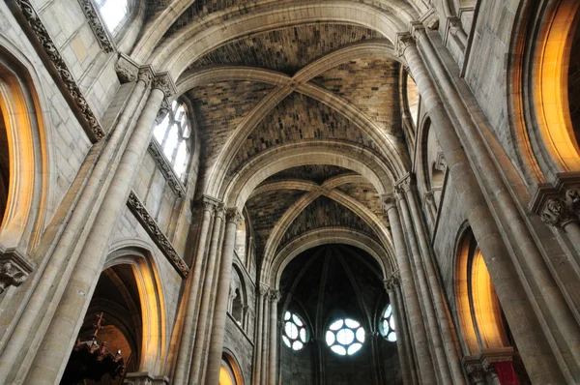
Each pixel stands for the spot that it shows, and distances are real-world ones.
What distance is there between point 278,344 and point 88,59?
15024mm

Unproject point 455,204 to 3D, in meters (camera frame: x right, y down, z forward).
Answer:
(3.18, 0.23, 8.54)

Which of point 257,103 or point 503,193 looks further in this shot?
point 257,103

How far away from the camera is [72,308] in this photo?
5859 millimetres

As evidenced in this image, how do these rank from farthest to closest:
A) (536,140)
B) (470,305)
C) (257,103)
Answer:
(257,103) → (470,305) → (536,140)

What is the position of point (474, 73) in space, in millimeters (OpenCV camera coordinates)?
(2828, -1833, 6832)

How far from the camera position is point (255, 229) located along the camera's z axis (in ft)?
61.6

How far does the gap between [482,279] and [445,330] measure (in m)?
1.35

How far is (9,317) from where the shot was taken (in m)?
5.18

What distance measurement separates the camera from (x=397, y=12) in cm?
1008

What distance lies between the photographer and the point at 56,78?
23.1 feet

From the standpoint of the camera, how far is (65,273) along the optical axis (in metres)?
5.99

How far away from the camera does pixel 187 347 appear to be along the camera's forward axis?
1002 cm

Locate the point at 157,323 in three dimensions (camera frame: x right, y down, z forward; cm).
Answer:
(-294, 290, 984)

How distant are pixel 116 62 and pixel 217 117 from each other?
5442mm

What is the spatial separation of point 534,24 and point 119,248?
7.72 meters

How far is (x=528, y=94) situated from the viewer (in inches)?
218

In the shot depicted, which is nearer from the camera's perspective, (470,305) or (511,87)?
(511,87)

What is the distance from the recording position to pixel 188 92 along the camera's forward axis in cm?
1392

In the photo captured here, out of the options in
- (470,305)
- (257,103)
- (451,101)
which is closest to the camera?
(451,101)

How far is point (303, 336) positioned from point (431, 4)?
17.5 meters

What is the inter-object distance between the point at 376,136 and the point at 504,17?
859 cm

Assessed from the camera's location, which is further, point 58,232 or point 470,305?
point 470,305
